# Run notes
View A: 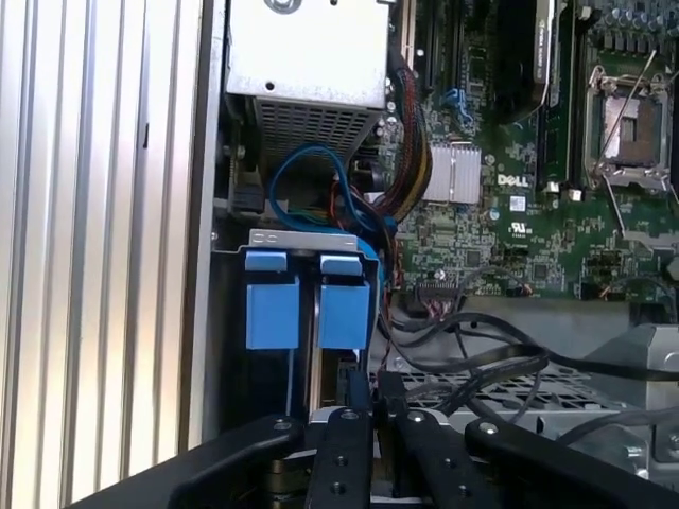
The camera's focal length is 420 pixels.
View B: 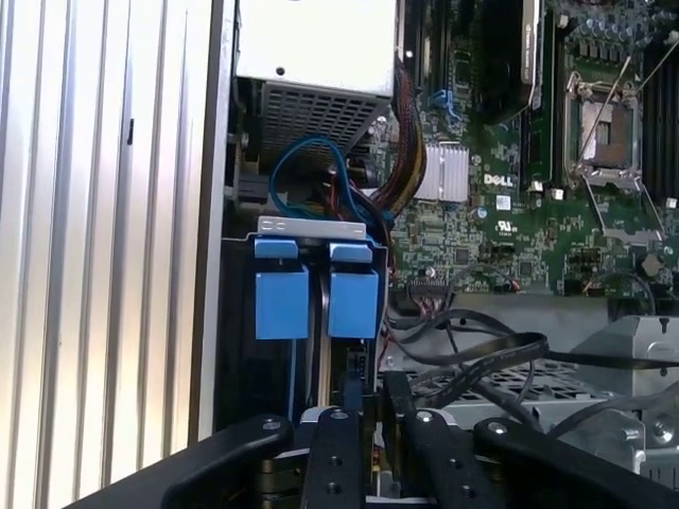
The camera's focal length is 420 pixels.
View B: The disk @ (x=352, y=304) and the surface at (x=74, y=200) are 0.235 metres apart.
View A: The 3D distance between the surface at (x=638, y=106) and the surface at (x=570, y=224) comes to 0.116 metres.
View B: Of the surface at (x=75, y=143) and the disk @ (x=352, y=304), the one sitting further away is the surface at (x=75, y=143).
